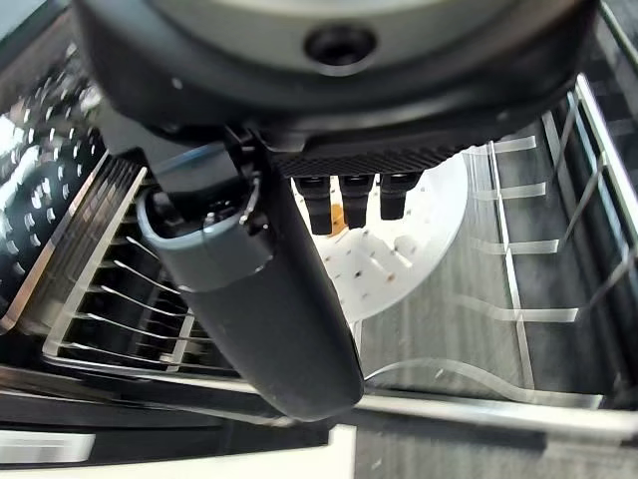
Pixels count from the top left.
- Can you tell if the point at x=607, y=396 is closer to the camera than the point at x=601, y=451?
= No.
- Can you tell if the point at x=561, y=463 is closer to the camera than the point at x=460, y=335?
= Yes.
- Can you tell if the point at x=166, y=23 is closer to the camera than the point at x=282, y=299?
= Yes.
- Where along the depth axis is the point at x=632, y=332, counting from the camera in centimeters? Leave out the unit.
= 13.3
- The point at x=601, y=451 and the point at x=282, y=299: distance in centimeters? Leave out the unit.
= 15.0
